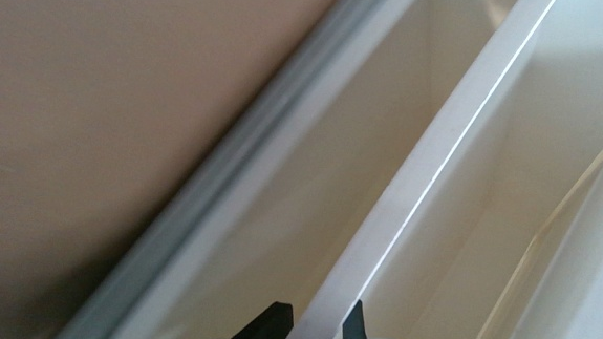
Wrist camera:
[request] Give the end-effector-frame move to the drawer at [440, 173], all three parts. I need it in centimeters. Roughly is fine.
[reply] Right: 5 centimeters, then up: 6 centimeters, then back: 1 centimeter
